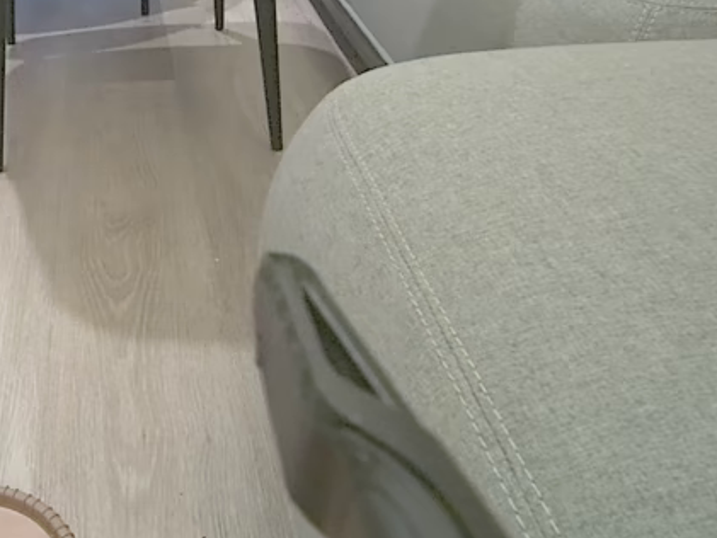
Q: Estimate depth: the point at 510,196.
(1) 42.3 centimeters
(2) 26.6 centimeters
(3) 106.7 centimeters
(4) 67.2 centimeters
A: 1
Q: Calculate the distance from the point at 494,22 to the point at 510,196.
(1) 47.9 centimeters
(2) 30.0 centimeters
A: 1
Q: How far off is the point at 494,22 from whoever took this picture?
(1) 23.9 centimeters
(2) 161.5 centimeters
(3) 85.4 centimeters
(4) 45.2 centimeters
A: 3
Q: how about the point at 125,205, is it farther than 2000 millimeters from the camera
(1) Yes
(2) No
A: 2
